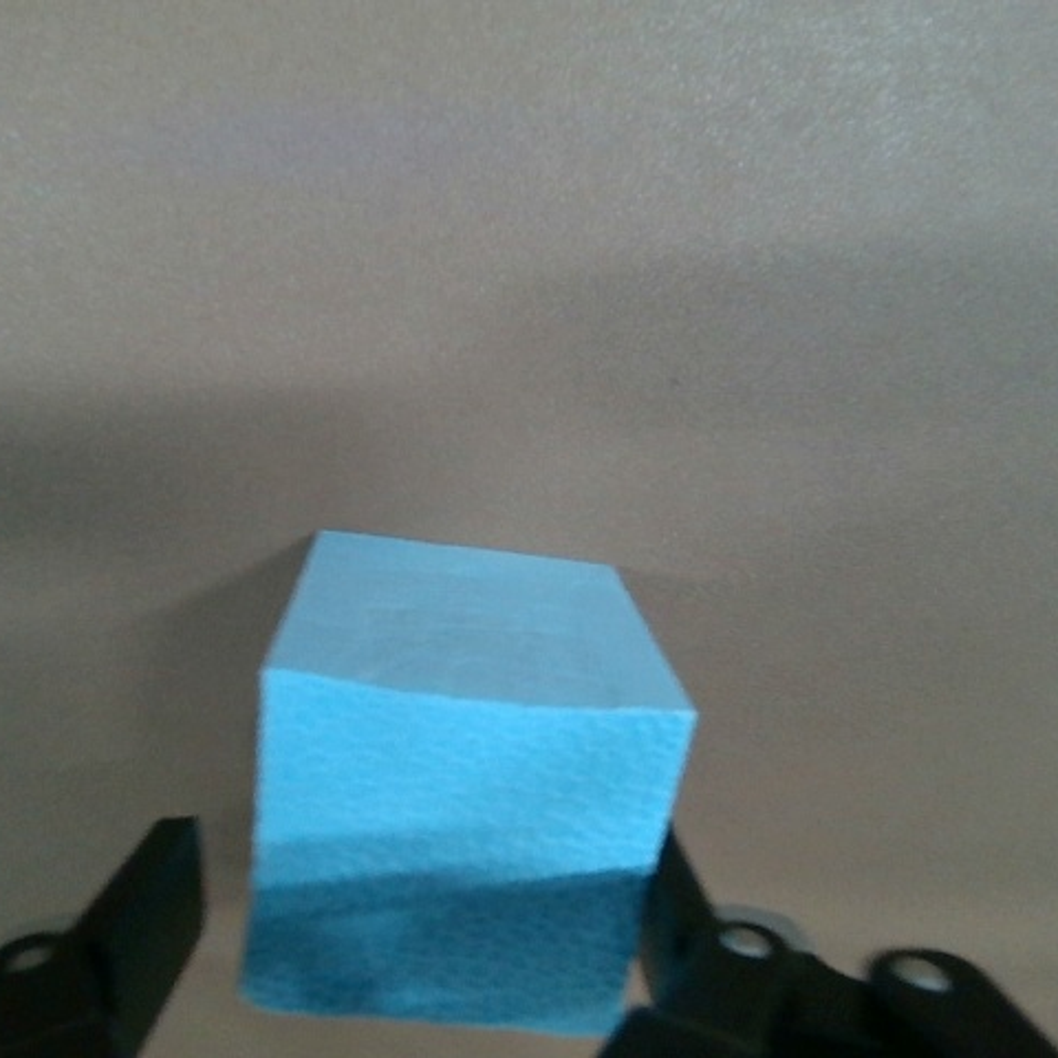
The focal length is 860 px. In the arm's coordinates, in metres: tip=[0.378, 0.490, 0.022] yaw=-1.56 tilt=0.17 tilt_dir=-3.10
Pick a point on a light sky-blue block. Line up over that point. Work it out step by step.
Light sky-blue block: at (463, 774)
Spot straight below the gripper: (414, 842)
Gap right in the image ≈ 0.010 m
Gap up in the image ≈ 0.036 m
Image right, in the arm's axes = (cos(yaw), sin(yaw)) = (cos(-1.56), sin(-1.56)) = (0.011, -1.000)
Image up, in the arm's axes = (-sin(yaw), cos(yaw)) = (1.000, 0.011)
Move = gap right × image right + gap up × image up = 0.010 × (0.011, -1.000) + 0.036 × (1.000, 0.011) = (0.036, -0.010) m
New position = tip + move = (0.378, 0.490) + (0.036, -0.010) = (0.414, 0.480) m
Distance to move = √(0.036² + (-0.010)²) = 0.037 m
Lined up before moving (within 0.02 m)? 0.037 ≥ 0.02, so no
